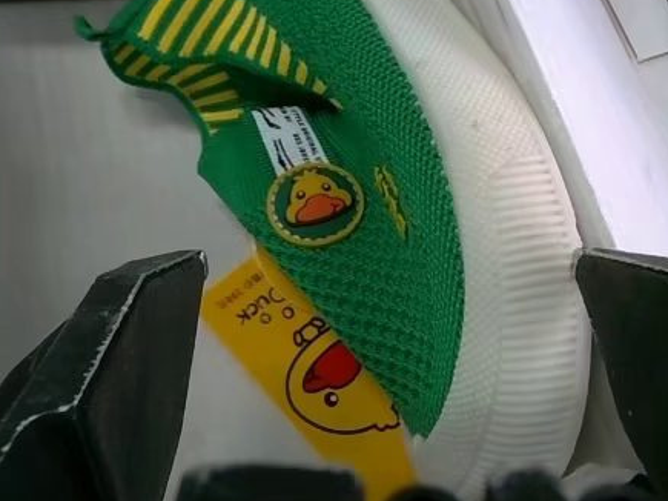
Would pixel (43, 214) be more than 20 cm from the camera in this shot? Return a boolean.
false
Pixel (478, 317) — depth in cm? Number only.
10.9
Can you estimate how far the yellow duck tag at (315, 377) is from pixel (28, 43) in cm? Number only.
12.5
